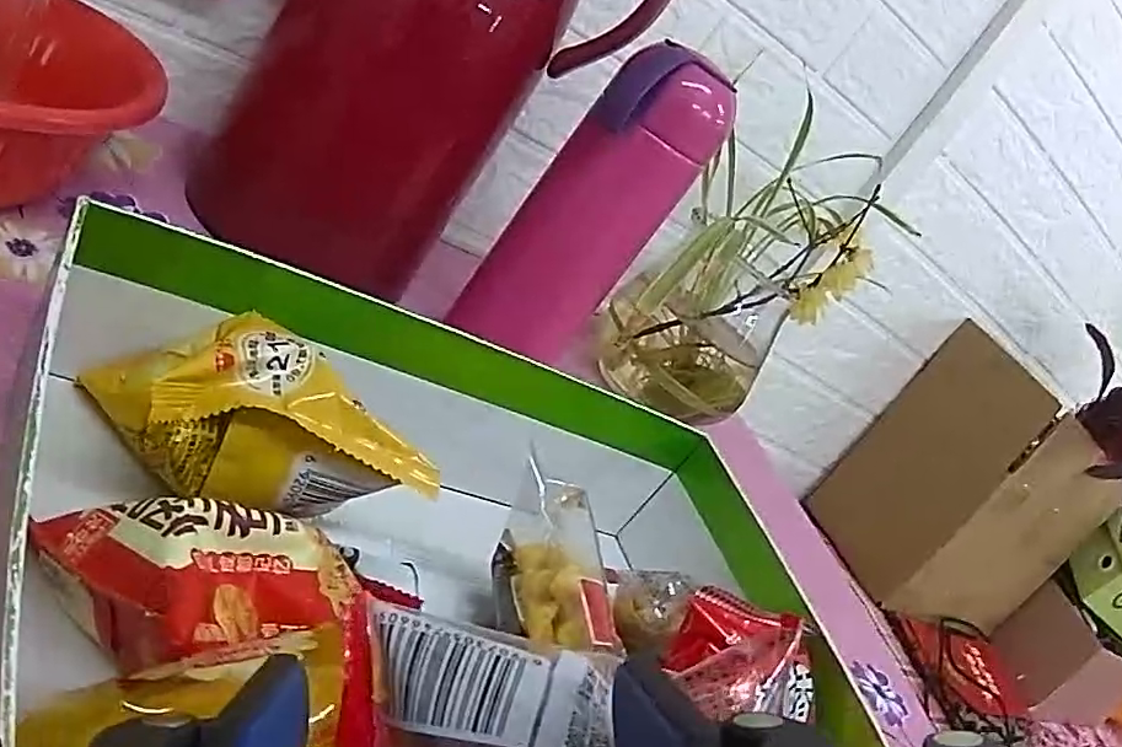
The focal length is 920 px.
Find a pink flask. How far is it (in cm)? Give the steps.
Location: (601, 203)
Edge pixels: (546, 169), (648, 243)
Apparent size = sqrt((648 - 546)^2 + (243 - 169)^2) = 126 px
Physical size ≈ 6.1 cm
Distance from the camera = focal length * physical size / apparent size = 920 * 6.1 / 126 = 44.5 cm
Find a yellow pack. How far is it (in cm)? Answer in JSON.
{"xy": [245, 424], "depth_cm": 23.2}
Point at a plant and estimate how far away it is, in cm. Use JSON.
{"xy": [699, 338], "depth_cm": 53.5}
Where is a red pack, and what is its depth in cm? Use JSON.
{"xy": [183, 578], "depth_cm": 20.0}
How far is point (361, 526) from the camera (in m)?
0.316
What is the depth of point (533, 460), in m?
0.371
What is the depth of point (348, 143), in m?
0.409
